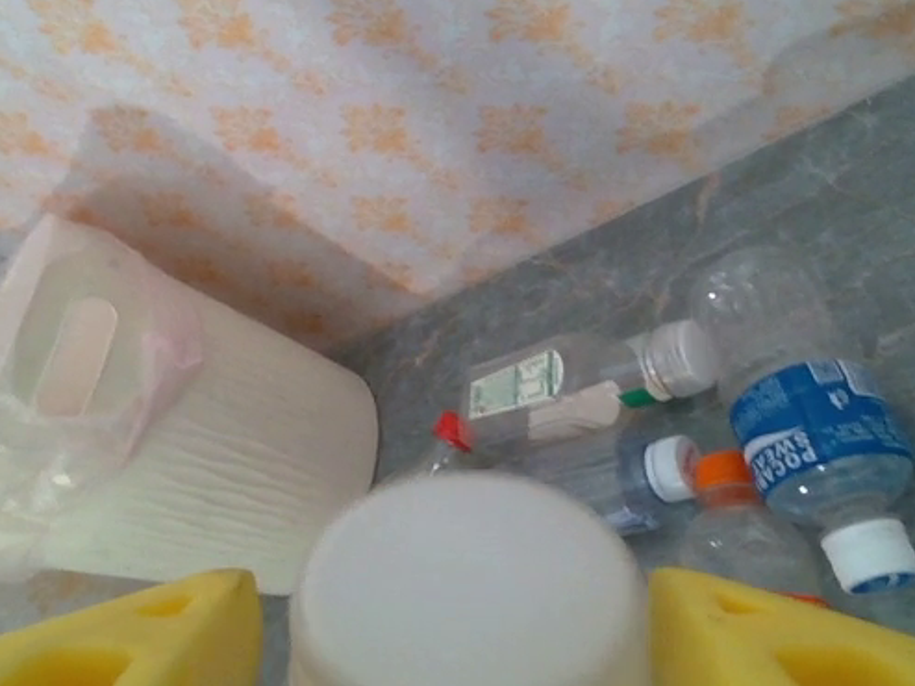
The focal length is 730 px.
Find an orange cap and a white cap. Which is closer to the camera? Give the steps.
Orange cap: pixel (719, 470), depth ≈ 34.8 cm
White cap: pixel (871, 553), depth ≈ 27.8 cm
Depths: 27.8 < 34.8
Answer: white cap
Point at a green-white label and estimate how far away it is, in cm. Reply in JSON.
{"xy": [534, 381], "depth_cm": 43.6}
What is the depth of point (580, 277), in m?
0.528
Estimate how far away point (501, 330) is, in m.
0.572
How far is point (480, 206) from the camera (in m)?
0.564
